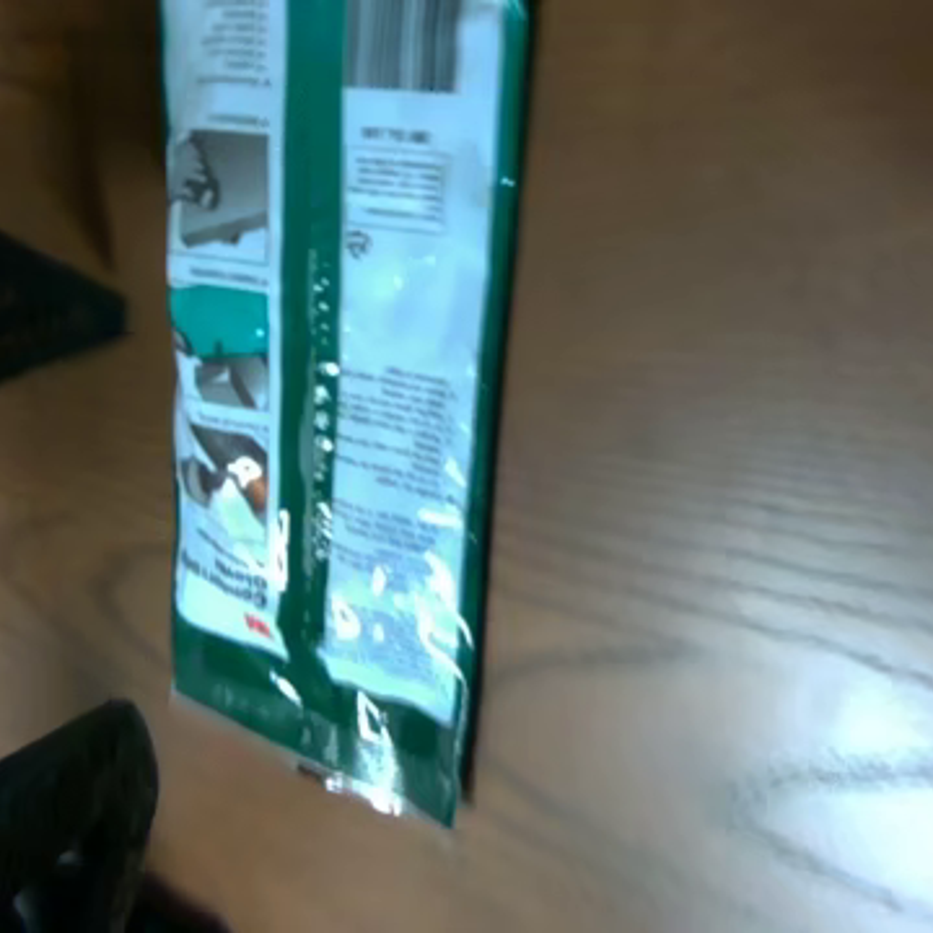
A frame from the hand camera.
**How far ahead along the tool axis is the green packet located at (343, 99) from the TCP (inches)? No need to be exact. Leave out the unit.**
7

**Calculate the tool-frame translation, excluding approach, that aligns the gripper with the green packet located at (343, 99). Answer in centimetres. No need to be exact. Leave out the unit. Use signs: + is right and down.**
(-6, -7)

